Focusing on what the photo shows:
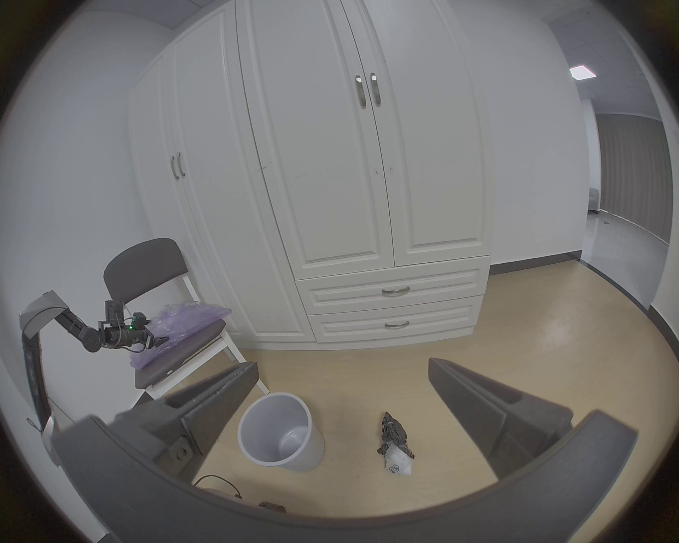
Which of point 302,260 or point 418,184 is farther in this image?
point 302,260

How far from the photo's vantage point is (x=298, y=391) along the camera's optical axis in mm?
731

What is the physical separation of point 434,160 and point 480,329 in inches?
33.63

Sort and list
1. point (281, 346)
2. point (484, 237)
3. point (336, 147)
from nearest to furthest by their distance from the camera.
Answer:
point (336, 147)
point (484, 237)
point (281, 346)

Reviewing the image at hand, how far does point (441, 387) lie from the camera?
76 mm

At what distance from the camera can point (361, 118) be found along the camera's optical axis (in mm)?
456

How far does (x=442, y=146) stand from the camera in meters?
0.459

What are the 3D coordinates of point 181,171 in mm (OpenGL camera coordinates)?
(-665, 425, -559)

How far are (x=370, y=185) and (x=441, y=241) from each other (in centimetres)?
31.7

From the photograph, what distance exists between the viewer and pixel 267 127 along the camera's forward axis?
486mm

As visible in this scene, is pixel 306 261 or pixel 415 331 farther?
pixel 415 331

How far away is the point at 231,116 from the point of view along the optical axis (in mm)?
467

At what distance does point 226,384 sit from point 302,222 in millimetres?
613

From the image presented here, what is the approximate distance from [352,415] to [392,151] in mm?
939

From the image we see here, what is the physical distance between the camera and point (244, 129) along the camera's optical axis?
49.0 centimetres

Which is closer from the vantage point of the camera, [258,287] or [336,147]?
[336,147]

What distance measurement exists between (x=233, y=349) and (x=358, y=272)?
1.844ft

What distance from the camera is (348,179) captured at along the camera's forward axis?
548 millimetres

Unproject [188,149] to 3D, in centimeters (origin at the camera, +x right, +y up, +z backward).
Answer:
(-61.6, 50.0, -52.2)

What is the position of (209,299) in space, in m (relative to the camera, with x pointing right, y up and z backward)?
(-0.707, -0.152, -0.867)

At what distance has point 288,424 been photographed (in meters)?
0.542

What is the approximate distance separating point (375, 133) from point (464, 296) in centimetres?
70.5

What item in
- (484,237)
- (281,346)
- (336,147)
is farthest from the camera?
(281,346)
